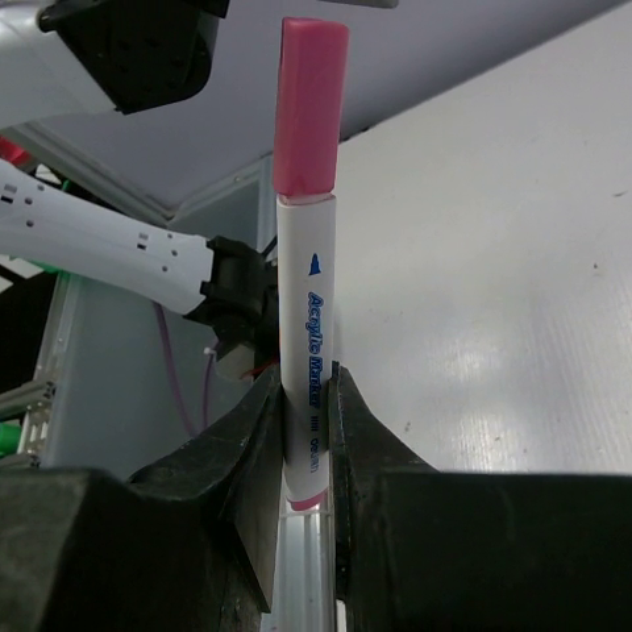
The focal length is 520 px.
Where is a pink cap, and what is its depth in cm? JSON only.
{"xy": [314, 45], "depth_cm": 8.8}
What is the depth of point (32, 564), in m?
0.031
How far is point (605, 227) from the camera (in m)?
0.453
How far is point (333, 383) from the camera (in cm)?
12.5
